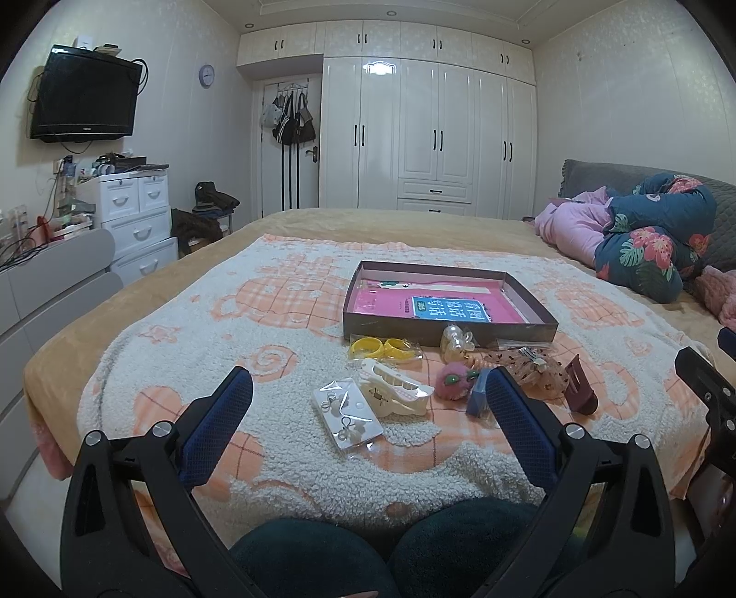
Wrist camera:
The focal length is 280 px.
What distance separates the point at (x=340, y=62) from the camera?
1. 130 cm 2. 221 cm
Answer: 2
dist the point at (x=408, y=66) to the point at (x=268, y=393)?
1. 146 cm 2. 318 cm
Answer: 2
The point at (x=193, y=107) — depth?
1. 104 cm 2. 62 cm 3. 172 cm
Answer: 3
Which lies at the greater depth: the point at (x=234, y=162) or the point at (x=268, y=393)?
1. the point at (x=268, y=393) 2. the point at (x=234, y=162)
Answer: 2
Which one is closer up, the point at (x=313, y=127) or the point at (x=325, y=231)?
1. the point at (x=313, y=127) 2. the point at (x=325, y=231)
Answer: 2
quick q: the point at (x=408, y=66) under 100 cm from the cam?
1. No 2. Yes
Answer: 1
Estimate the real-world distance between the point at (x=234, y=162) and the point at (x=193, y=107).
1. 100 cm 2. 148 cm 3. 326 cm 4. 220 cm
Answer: 1
